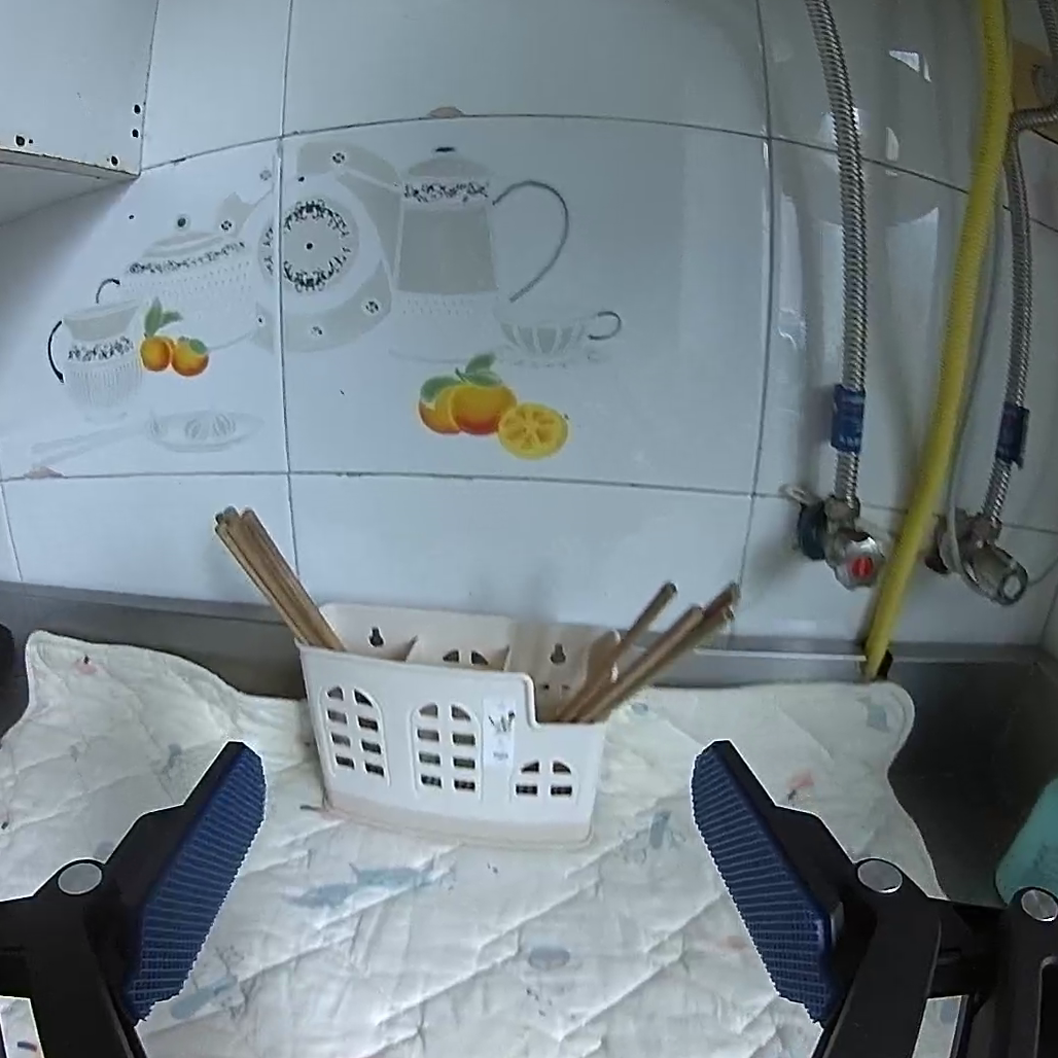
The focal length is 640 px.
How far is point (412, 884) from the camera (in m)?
0.372
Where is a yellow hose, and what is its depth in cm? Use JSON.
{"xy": [970, 307], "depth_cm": 27.0}
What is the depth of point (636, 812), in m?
0.432
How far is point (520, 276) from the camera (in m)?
0.373
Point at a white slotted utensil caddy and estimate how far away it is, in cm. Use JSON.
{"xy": [432, 738], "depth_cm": 38.0}
